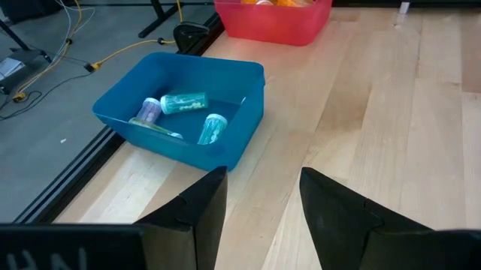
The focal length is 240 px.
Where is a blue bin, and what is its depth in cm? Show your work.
Position in the image: (240, 79)
Endpoints: (95, 101), (261, 119)
Size in pixels = √((261 − 95)² + (119 − 101)²) = 167 px
Physical size ≈ 20.4 cm
Distance from the camera = focal length × physical size / size in pixels = 240 × 20.4 / 167 = 29.3 cm
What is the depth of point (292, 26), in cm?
38.9
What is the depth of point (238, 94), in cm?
33.2
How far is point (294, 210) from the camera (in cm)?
23.5
